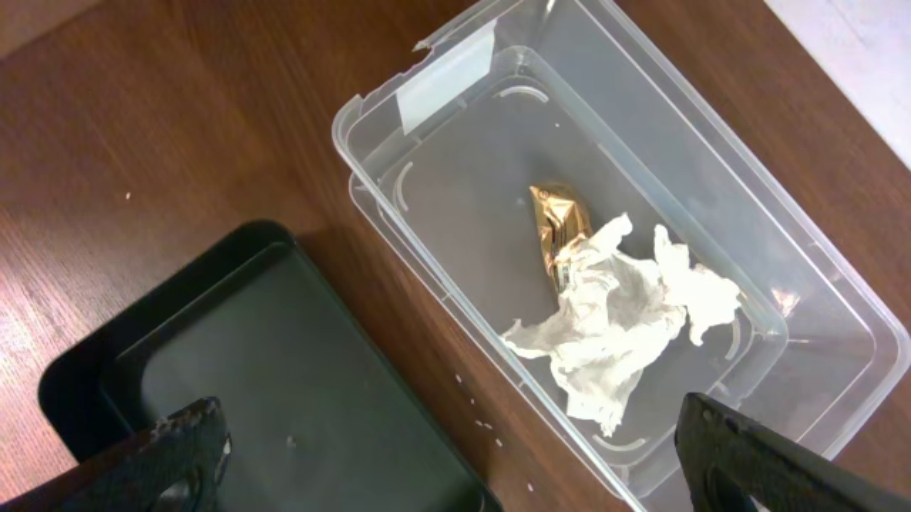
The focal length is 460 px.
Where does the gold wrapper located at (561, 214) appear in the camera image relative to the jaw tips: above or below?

Above

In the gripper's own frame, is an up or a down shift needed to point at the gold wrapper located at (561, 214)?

Down

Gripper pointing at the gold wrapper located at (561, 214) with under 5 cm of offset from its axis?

No

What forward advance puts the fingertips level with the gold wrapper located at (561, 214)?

24.2 cm

